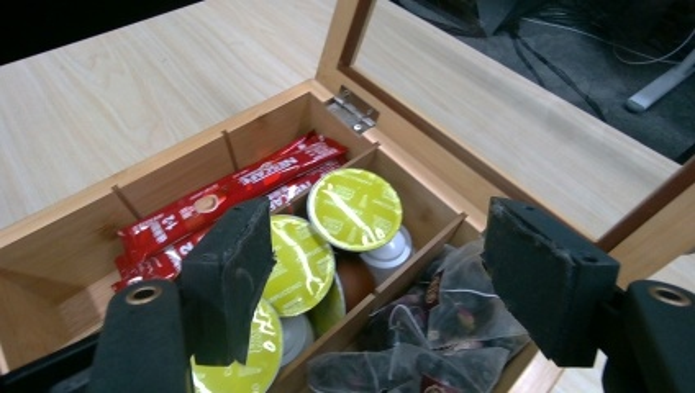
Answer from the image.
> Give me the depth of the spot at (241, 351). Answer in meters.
About 0.075 m
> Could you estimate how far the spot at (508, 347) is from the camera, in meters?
About 0.178 m
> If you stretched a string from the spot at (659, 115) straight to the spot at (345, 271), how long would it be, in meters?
About 1.710 m
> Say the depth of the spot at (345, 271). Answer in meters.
About 0.195 m
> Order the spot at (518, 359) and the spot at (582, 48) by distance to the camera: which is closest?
The spot at (518, 359)
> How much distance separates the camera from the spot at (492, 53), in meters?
About 1.532 m
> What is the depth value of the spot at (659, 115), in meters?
About 1.358 m
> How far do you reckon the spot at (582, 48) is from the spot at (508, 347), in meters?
About 1.879 m
